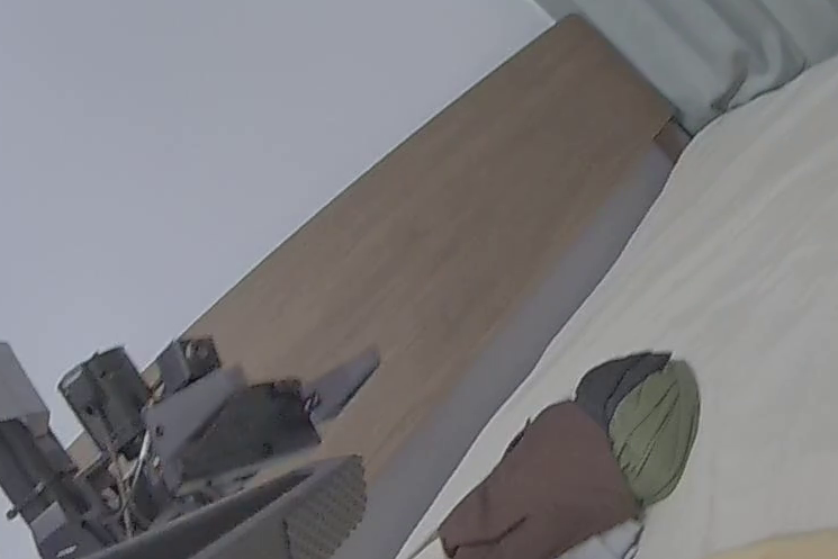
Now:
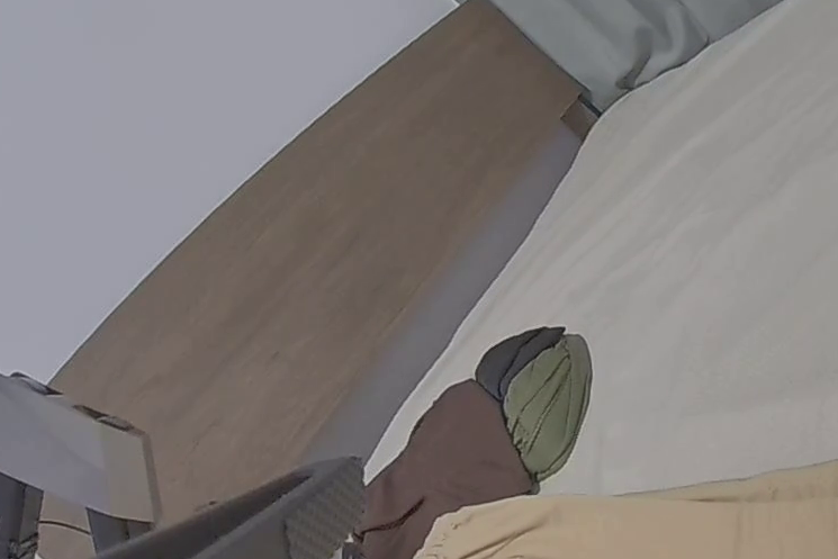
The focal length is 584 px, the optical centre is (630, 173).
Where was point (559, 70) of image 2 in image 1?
[653, 90]
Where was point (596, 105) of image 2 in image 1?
[689, 126]
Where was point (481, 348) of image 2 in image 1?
[581, 367]
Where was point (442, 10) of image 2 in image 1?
[539, 27]
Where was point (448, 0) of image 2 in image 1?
[545, 17]
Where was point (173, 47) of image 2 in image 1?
[276, 55]
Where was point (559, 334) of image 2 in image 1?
[665, 359]
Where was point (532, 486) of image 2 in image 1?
[640, 511]
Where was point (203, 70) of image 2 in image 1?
[304, 78]
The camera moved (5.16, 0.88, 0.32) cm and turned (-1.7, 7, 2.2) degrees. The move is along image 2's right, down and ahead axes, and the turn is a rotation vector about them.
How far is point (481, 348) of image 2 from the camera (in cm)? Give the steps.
Match in image 1: (581, 367)
Lens distortion: small
Corrected for the turn = (581, 367) rotated by (1.7, -7, -2.2) degrees = (516, 354)
Disparity in x = 516 - 481 = 35 px
Pixels from centre = 516 - 630 = -114 px
Depth = (focal length × move right - pixels from centre × move ahead) / disparity = (584 × 5.16 - (-114) × 0.32) / 35 = (3013.44 - (-36.48)) / 35 = 3049.92 / 35 = 87.1 cm
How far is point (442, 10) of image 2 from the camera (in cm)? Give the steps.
Match in image 1: (539, 27)
Lens distortion: too large to triangulate
Estimated depth ≈ 147.9 cm
